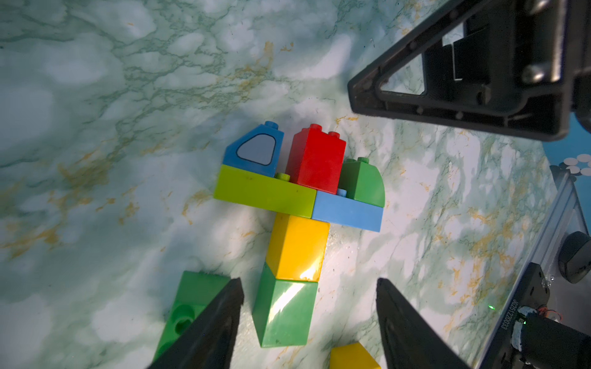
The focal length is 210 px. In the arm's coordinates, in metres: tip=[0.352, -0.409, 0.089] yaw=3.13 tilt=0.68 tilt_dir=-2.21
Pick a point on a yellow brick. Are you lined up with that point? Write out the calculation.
Yellow brick: at (297, 248)
Spot straight below the gripper: (273, 258)
Error right in the image ≈ 0.015 m
Error up in the image ≈ 0.006 m
Image right, in the arm's axes = (cos(yaw), sin(yaw)) = (cos(3.13), sin(3.13)) = (-1.000, 0.012)
Image up, in the arm's axes = (-sin(yaw), cos(yaw)) = (-0.012, -1.000)
Move = error right · image right + error up · image up = 0.015 · (-1.000, 0.012) + 0.006 · (-0.012, -1.000) = (-0.015, -0.006) m
Goal = tip + move = (0.352, -0.409) + (-0.015, -0.006) = (0.337, -0.415) m
Distance to move = √((-0.015)² + (-0.006)²) = 0.016 m
Lined up (within 0.02 m)? 0.016 < 0.02, so yes
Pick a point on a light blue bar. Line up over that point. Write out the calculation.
Light blue bar: at (348, 212)
Spot straight below the gripper: (273, 258)
Error right in the image ≈ 0.057 m
Error up in the image ≈ 0.027 m
Image right, in the arm's axes = (cos(yaw), sin(yaw)) = (cos(3.13), sin(3.13)) = (-1.000, 0.012)
Image up, in the arm's axes = (-sin(yaw), cos(yaw)) = (-0.012, -1.000)
Move = error right · image right + error up · image up = 0.057 · (-1.000, 0.012) + 0.027 · (-0.012, -1.000) = (-0.057, -0.026) m
Goal = tip + move = (0.352, -0.409) + (-0.057, -0.026) = (0.295, -0.435) m
Distance to move = √((-0.057)² + (-0.026)²) = 0.063 m
Lined up before moving (within 0.02 m)? 0.063 ≥ 0.02, so no
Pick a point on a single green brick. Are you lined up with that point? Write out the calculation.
Single green brick: at (192, 306)
Spot straight below the gripper: (273, 258)
Error right in the image ≈ -0.047 m
Error up in the image ≈ -0.012 m
Image right, in the arm's axes = (cos(yaw), sin(yaw)) = (cos(3.13), sin(3.13)) = (-1.000, 0.012)
Image up, in the arm's axes = (-sin(yaw), cos(yaw)) = (-0.012, -1.000)
Move = error right · image right + error up · image up = -0.047 · (-1.000, 0.012) + (-0.012) · (-0.012, -1.000) = (0.047, 0.011) m
Goal = tip + move = (0.352, -0.409) + (0.047, 0.011) = (0.399, -0.398) m
Distance to move = √(0.047² + 0.011²) = 0.048 m
Lined up (within 0.02 m)? 0.048 ≥ 0.02, so no
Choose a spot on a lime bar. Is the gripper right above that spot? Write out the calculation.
Lime bar: at (262, 192)
Spot straight below the gripper: (273, 258)
Error right in the image ≈ -0.009 m
Error up in the image ≈ 0.042 m
Image right, in the arm's axes = (cos(yaw), sin(yaw)) = (cos(3.13), sin(3.13)) = (-1.000, 0.012)
Image up, in the arm's axes = (-sin(yaw), cos(yaw)) = (-0.012, -1.000)
Move = error right · image right + error up · image up = -0.009 · (-1.000, 0.012) + 0.042 · (-0.012, -1.000) = (0.008, -0.042) m
Goal = tip + move = (0.352, -0.409) + (0.008, -0.042) = (0.360, -0.451) m
Distance to move = √(0.008² + (-0.042)²) = 0.043 m
Lined up (within 0.02 m)? 0.043 ≥ 0.02, so no
